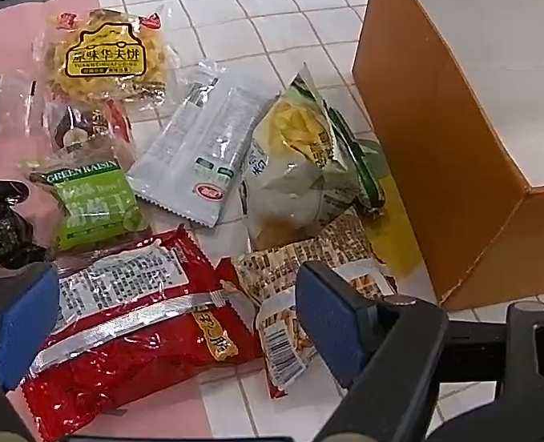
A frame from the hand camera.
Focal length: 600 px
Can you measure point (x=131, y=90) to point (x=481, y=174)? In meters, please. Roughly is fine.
0.25
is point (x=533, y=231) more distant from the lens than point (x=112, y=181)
No.
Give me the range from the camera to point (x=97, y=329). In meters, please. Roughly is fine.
0.28
